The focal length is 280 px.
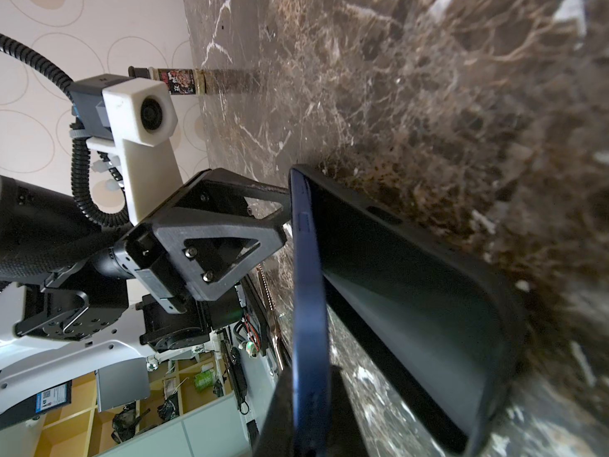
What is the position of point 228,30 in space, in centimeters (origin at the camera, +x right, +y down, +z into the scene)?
(-7.7, -19.0, 28.3)

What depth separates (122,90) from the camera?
0.157 metres

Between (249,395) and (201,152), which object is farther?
(249,395)

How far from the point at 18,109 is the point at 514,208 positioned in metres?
0.729

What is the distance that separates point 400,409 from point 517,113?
139 millimetres

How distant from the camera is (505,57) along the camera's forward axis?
0.231 feet

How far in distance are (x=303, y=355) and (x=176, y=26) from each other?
26.67 inches

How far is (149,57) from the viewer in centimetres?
55.1

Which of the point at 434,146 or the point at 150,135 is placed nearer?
the point at 434,146

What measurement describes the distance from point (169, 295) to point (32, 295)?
0.141 m

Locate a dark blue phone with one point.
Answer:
(308, 278)

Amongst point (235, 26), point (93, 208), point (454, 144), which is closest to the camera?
point (454, 144)

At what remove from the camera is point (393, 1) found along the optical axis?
9.8cm

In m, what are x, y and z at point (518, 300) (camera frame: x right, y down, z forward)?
(0.063, 0.020, 0.080)

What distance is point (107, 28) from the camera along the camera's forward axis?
50.9 cm

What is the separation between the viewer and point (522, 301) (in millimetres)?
79

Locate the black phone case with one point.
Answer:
(410,286)

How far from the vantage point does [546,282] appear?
7.3 cm

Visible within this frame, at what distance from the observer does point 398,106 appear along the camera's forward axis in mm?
106
